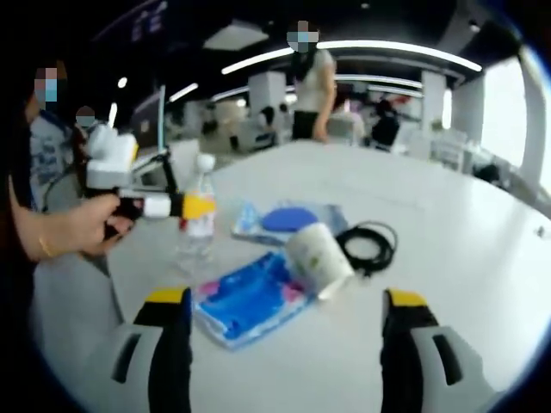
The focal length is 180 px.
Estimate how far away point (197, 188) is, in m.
0.228
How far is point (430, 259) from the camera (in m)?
0.240
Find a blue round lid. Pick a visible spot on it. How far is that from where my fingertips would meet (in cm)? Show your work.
Where the fingertips would meet: pixel (298, 284), depth ~ 12.8 cm
Blue round lid: pixel (288, 218), depth ~ 36.1 cm
Forward = object depth - fingertip depth = 36.1 - 12.8 = 23.3 cm
Right of the fingertips ~ 0.0 cm
Down from the fingertips ~ -3.8 cm
Straight-line distance = sqrt(forward**2 + right**2 + down**2) = sqrt(23.3**2 + 0.0**2 + (-3.8)**2) = 23.6 cm
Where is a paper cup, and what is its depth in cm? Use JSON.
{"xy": [317, 258], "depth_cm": 20.8}
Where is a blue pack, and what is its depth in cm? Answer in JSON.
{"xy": [248, 297], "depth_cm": 20.1}
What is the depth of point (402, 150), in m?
1.863
